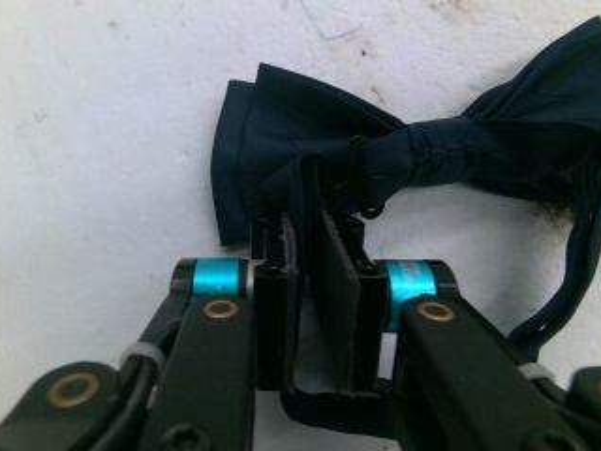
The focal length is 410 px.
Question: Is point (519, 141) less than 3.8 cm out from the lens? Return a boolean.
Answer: False

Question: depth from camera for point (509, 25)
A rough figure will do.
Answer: About 14 cm

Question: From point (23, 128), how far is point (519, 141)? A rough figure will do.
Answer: About 14 cm

